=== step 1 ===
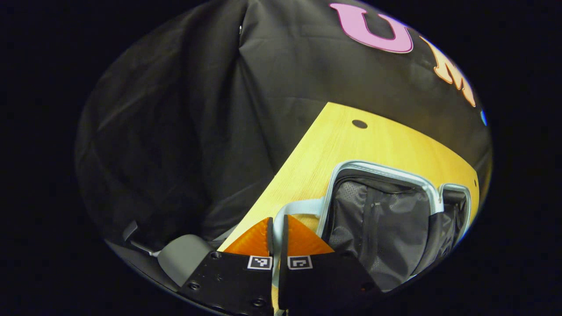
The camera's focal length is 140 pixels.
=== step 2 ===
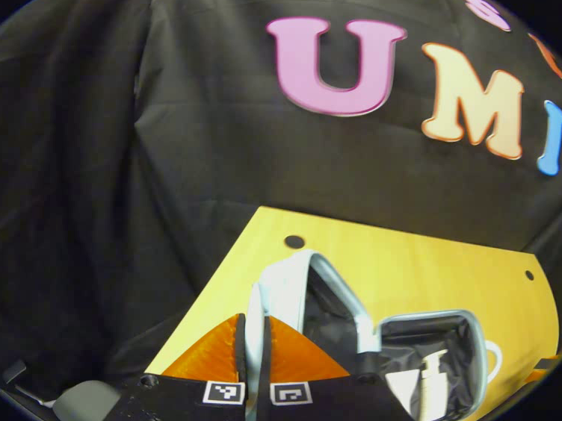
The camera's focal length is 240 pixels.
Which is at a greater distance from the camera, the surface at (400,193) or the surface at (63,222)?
the surface at (400,193)

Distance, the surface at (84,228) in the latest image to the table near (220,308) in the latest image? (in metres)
about 0.461 m

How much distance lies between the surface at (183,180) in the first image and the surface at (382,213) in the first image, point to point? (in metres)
about 0.628 m

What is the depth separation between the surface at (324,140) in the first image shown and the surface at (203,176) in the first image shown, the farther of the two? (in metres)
about 0.221 m

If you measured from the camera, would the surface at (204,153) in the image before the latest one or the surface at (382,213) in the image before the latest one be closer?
the surface at (382,213) in the image before the latest one

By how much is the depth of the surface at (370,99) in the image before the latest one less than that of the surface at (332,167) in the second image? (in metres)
0.224 m

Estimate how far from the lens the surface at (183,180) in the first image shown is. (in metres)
about 0.464 m

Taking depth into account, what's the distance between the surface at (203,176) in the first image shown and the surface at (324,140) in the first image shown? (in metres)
about 0.506 m

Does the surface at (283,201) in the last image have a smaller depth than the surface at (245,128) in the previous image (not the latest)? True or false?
false

